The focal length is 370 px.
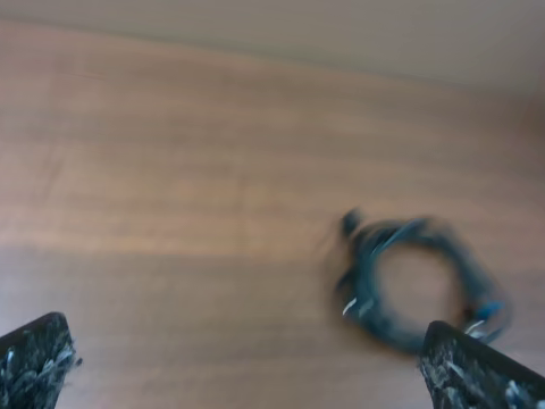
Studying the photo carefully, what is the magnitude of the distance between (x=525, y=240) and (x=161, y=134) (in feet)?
1.313

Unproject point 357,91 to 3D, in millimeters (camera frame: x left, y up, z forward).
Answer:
(-126, 169, 560)

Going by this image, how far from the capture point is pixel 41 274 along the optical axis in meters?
0.243

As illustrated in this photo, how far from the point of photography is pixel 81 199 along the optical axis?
0.296 metres

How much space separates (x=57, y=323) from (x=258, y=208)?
257 millimetres

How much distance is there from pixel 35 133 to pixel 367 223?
329 mm

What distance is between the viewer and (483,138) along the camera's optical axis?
0.550 metres

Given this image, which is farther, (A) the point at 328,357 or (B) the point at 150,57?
(B) the point at 150,57

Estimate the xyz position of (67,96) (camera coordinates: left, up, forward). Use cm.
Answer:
(22.4, 11.9, 38.8)

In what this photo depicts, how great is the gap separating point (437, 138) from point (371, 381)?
1.231 feet

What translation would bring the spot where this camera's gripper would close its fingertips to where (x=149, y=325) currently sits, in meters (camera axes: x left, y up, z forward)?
(0.075, -0.046, 0.143)

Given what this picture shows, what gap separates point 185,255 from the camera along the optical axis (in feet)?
0.931

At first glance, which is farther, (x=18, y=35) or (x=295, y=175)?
(x=18, y=35)

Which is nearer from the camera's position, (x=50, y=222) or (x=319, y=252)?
(x=50, y=222)

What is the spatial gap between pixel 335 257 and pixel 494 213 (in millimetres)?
224

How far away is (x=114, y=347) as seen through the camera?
0.223m

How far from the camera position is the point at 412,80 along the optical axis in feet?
2.104

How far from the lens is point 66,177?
1.012 ft

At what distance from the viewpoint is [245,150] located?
15.55 inches

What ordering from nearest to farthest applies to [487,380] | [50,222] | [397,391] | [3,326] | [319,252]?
1. [487,380]
2. [3,326]
3. [397,391]
4. [50,222]
5. [319,252]

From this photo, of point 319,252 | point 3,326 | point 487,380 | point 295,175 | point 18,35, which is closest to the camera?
point 487,380

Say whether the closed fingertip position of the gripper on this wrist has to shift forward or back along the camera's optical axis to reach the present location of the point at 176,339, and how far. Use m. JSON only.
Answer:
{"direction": "forward", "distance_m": 0.142}

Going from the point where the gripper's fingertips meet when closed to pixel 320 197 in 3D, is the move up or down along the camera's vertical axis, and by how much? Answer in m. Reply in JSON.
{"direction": "up", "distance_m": 0.041}

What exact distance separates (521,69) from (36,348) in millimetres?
807

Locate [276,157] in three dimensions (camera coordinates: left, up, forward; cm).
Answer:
(-0.4, 5.1, 40.0)

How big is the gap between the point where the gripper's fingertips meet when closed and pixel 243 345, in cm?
16.2

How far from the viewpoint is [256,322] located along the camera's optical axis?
0.260 m
